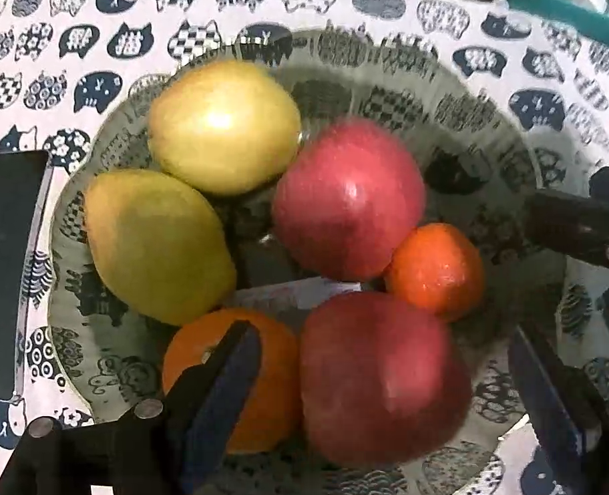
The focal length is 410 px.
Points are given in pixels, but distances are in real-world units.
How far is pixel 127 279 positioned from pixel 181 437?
0.347ft

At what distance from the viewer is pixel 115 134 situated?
19.7 cm

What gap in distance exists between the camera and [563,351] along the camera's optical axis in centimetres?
17.2

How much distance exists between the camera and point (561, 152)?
0.695 feet

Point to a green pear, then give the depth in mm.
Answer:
(155, 255), 163 mm

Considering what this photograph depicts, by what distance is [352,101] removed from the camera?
249 millimetres

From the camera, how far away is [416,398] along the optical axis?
124 mm

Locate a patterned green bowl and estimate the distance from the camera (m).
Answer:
[473,115], 0.200 m

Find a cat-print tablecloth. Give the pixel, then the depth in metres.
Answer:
(586,88), 0.242 metres

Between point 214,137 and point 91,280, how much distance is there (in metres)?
0.10

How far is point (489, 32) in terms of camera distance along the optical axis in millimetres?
253

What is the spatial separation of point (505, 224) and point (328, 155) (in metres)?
0.11

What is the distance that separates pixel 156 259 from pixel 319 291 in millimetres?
81

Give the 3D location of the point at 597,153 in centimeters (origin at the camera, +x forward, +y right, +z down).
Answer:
(21.8, 19.4, -6.1)

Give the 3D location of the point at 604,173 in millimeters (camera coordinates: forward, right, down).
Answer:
(132, 121, -29)

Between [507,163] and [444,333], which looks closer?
[444,333]

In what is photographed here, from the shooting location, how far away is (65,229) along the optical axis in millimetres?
183

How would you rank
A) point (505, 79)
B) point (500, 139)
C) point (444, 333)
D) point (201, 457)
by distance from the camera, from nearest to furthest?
point (201, 457) → point (444, 333) → point (500, 139) → point (505, 79)

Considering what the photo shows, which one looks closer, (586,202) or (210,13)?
(586,202)

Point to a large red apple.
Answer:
[382,379]

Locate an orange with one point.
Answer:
(266, 369)

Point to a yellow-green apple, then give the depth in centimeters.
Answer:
(226, 125), 17.6 centimeters

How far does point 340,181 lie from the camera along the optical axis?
6.32 inches
